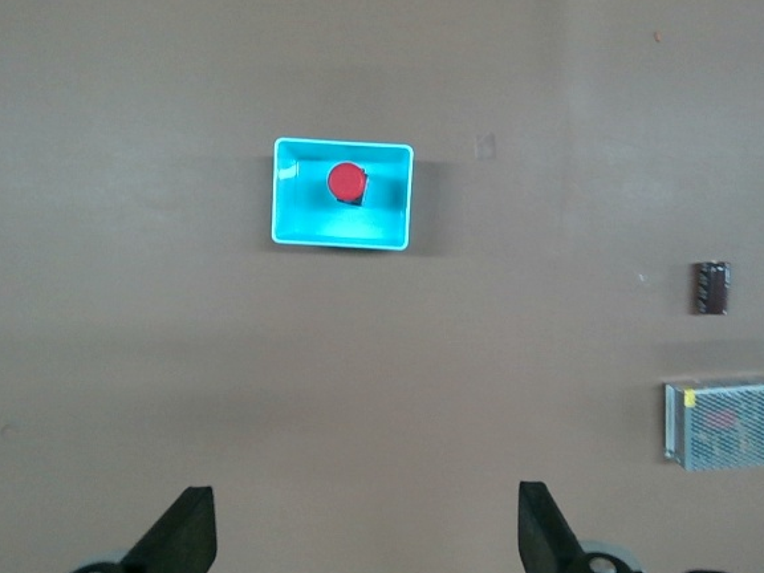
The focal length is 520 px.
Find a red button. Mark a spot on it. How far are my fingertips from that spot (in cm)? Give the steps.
Where the fingertips would meet: pixel (369, 495), depth ≈ 16.4 cm
Red button: pixel (346, 182), depth ≈ 52.1 cm
Forward = object depth − fingertip depth = 52.1 − 16.4 = 35.7 cm
Right of the fingertips ≈ -4.6 cm
Down from the fingertips ≈ -18.3 cm
Distance = √(forward² + right² + down²) = √(35.7² + (-4.6)² + (-18.3)²) = 40.4 cm
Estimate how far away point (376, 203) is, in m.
0.60
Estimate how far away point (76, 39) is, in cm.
58.3
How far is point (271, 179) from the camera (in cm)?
60.0
